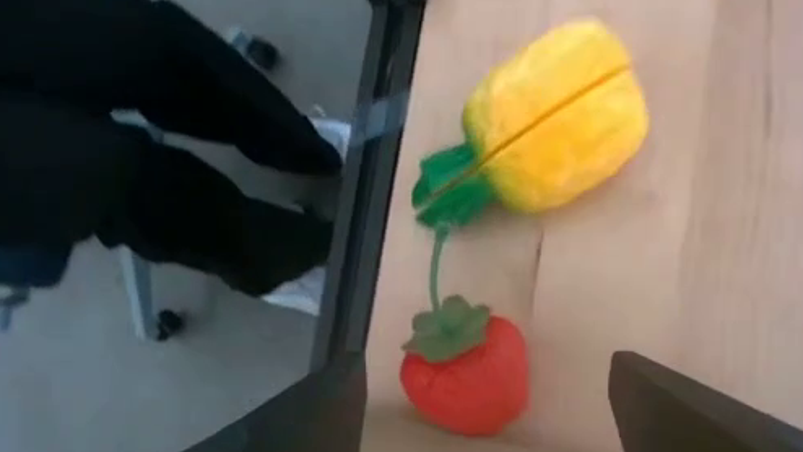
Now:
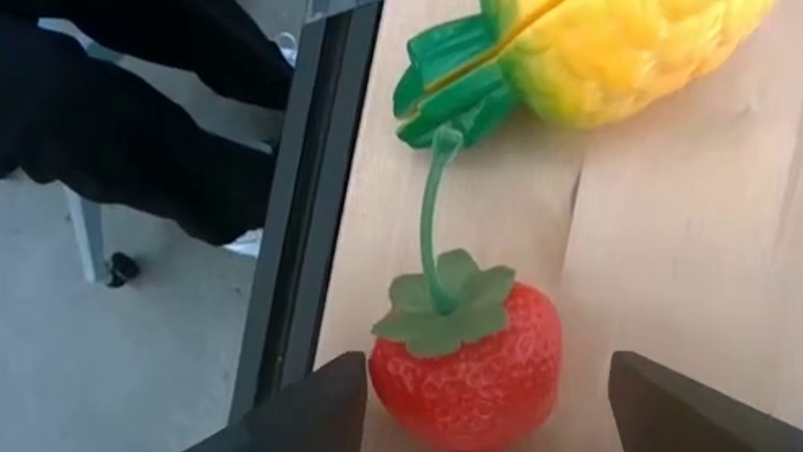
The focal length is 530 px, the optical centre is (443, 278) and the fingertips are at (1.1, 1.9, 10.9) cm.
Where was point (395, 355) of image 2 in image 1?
[417, 363]
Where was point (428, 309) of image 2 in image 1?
[437, 333]
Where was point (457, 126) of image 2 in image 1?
[453, 214]
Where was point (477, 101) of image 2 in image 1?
[465, 199]
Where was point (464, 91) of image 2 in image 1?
[456, 194]
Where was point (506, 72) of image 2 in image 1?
[482, 181]
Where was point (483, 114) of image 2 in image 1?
[469, 207]
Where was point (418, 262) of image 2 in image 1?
[429, 304]
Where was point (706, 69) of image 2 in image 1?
[609, 175]
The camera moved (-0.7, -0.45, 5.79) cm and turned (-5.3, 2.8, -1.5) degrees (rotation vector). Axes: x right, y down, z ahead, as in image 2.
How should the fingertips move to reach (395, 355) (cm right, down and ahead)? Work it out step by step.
In image 1: (417, 363)
Lens distortion: small
Without the rotation = (417, 363) rotated by (5.3, -2.8, 1.5) degrees = (390, 312)
Parallax in y = 312 - 355 = -43 px
Pixels from centre = 312 - 278 = 34 px
Depth = (focal length × move down - pixels from centre × move ahead) / parallax = (530 × (-0.45) - 34 × 5.79) / (-43) = (-238.5 - 196.86) / (-43) = -435.36 / (-43) = 10.1 cm
Right of the camera = (x - centre x) × depth / focal length = (395 - 443) × 10.1 / 530 = -0.9 cm
Down from the camera = (y - centre y) × depth / focal length = (355 - 278) × 10.1 / 530 = 1.5 cm
Offset = (right, down, depth) - fingertips = (-0.9, 1.5, 10.1) - (1.1, 1.9, 10.9) = (-2.0, -0.4, -0.8) cm
Would closing now pinch that exact spot? yes
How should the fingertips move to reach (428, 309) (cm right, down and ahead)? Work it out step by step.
In image 1: (437, 333)
Lens distortion: small
Without the rotation = (437, 333) rotated by (5.3, -2.8, 1.5) degrees = (410, 283)
Parallax in y = 283 - 309 = -26 px
Pixels from centre = 283 - 278 = 5 px
Depth = (focal length × move down - pixels from centre × move ahead) / parallax = (530 × (-0.45) - 5 × 5.79) / (-26) = (-238.5 - 28.95) / (-26) = -267.45 / (-26) = 10.3 cm
Right of the camera = (x - centre x) × depth / focal length = (428 - 443) × 10.3 / 530 = -0.3 cm
Down from the camera = (y - centre y) × depth / focal length = (309 - 278) × 10.3 / 530 = 0.6 cm
Offset = (right, down, depth) - fingertips = (-0.3, 0.6, 10.3) - (1.1, 1.9, 10.9) = (-1.4, -1.3, -0.6) cm
Would closing now pinch that exact spot? maybe
